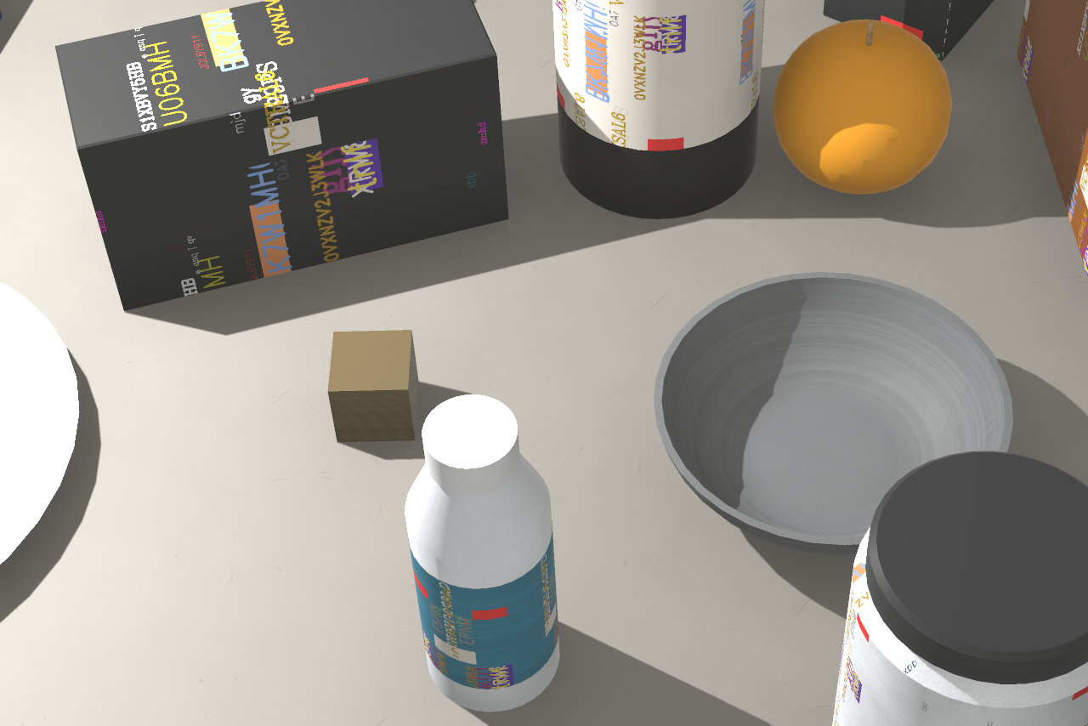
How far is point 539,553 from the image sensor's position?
0.647m

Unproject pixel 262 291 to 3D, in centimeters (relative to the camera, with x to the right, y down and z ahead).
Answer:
(-11.9, -3.0, 84.0)

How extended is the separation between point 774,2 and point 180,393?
352 mm

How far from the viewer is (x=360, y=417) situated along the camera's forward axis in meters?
0.773

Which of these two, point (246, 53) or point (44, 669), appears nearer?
point (44, 669)

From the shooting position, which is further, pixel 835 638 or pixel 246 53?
pixel 246 53

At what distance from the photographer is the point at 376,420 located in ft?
2.538

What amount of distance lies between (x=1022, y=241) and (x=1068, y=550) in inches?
12.28

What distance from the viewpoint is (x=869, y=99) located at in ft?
2.667

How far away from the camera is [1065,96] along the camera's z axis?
0.843 metres

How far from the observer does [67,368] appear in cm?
79.4

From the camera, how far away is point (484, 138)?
32.42 inches

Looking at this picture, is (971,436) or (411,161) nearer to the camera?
(971,436)

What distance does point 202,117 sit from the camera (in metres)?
0.774

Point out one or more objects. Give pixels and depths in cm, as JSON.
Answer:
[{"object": "block", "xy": [373, 386], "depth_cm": 76.2}, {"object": "bowl", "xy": [822, 403], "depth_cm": 78.2}]

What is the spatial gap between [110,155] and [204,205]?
0.157ft

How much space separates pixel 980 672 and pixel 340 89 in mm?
368

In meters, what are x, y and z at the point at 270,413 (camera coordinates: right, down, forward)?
(-0.110, 0.020, 0.795)
